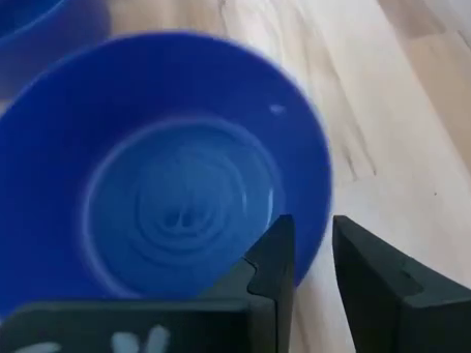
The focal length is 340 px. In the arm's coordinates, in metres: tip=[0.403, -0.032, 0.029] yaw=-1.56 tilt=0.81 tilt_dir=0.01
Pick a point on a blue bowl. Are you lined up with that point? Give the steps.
Blue bowl: pixel (151, 152)
Spot straight below the gripper: (304, 253)
Gap right in the image ≈ -0.072 m
Gap up in the image ≈ 0.045 m
Image right, in the arm's axes = (cos(yaw), sin(yaw)) = (cos(-1.56), sin(-1.56)) = (0.011, -1.000)
Image up, in the arm's axes = (-sin(yaw), cos(yaw)) = (1.000, 0.011)
Move = gap right * image right + gap up * image up = -0.072 * (0.011, -1.000) + 0.045 * (1.000, 0.011) = (0.044, 0.072) m
Goal = tip + move = (0.403, -0.032) + (0.044, 0.072) = (0.447, 0.040) m
Length of the move = sqrt(0.044^2 + 0.072^2) = 0.084 m
Lined up (within 0.02 m)? 0.084 >= 0.02, so no
